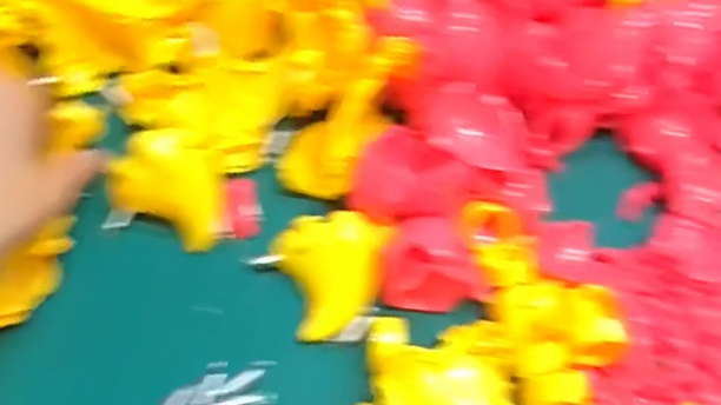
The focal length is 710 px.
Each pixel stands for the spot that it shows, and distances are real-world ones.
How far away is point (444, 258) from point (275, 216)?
0.328 feet

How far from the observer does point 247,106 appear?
374 mm

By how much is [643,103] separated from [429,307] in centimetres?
16.1

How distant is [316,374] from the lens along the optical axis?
0.33m

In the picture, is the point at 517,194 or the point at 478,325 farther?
the point at 517,194

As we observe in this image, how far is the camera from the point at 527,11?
14.36 inches

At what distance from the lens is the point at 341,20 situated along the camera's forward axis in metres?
0.36

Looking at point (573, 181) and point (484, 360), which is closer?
point (484, 360)

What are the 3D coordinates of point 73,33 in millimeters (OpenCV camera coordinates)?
(-155, -91, 382)

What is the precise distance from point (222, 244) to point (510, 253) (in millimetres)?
146

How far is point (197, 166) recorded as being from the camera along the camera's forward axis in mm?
357

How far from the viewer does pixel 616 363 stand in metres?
0.33

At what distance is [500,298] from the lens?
33.5 cm

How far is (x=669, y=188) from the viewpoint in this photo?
374mm

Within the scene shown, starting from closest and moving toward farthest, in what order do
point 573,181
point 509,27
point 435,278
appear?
point 435,278 → point 509,27 → point 573,181

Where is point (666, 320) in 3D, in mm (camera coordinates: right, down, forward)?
(148, 57, 341)

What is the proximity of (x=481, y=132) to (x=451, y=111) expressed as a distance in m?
0.02

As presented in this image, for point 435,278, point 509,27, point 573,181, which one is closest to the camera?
point 435,278

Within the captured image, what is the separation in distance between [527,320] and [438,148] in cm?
9.0

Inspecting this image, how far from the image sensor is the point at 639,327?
0.34 meters

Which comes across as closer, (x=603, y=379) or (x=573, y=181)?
(x=603, y=379)

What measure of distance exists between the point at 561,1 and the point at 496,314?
16.4cm

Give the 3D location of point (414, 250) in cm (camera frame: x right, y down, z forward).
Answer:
(2.5, 2.2, 32.4)
